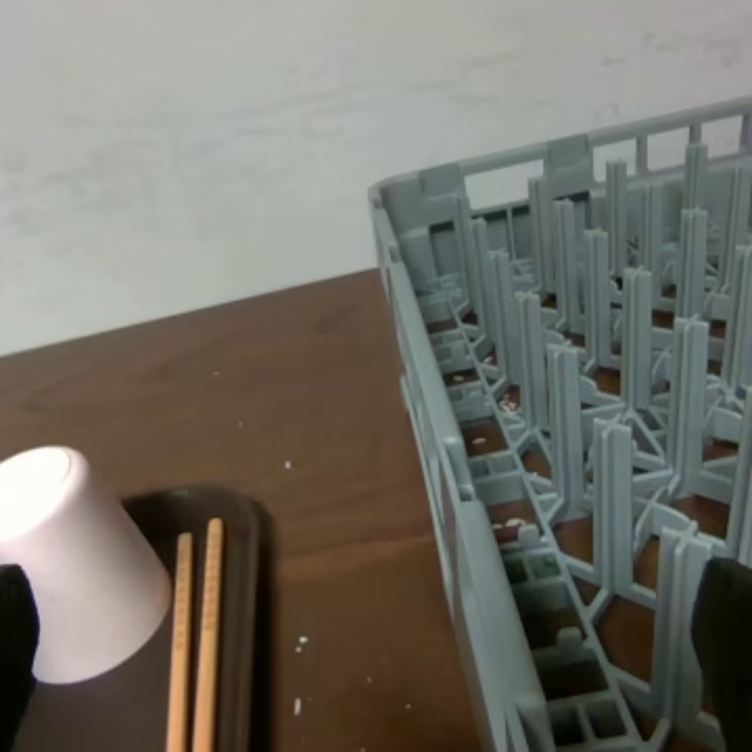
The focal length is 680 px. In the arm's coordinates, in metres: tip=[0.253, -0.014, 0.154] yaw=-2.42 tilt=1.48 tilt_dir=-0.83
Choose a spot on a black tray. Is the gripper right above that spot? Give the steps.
Black tray: pixel (101, 713)
Going straight down, the gripper lands: below the image
Error right in the image ≈ -0.142 m
Error up in the image ≈ 0.105 m
Image right, in the arm's axes = (cos(yaw), sin(yaw)) = (cos(-2.42), sin(-2.42)) = (-0.751, -0.661)
Image up, in the arm's axes = (-sin(yaw), cos(yaw)) = (0.661, -0.751)
Move = error right · image right + error up · image up = -0.142 · (-0.751, -0.661) + 0.105 · (0.661, -0.751) = (0.176, 0.015) m
Goal = tip + move = (0.253, -0.014) + (0.176, 0.015) = (0.429, 0.001) m
Distance to move = √(0.176² + 0.015²) = 0.177 m
Lined up (within 0.02 m)? 0.177 ≥ 0.02, so no
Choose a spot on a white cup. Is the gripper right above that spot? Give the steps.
White cup: pixel (42, 519)
Going straight down, the gripper lands: below the image
Error right in the image ≈ -0.143 m
Error up in the image ≈ 0.136 m
Image right, in the arm's axes = (cos(yaw), sin(yaw)) = (cos(-2.42), sin(-2.42)) = (-0.751, -0.661)
Image up, in the arm's axes = (-sin(yaw), cos(yaw)) = (0.661, -0.751)
Move = error right · image right + error up · image up = -0.143 · (-0.751, -0.661) + 0.136 · (0.661, -0.751) = (0.197, -0.008) m
Goal = tip + move = (0.253, -0.014) + (0.197, -0.008) = (0.450, -0.022) m
Distance to move = √(0.197² + (-0.008)²) = 0.197 m
Lined up (within 0.02 m)? 0.197 ≥ 0.02, so no
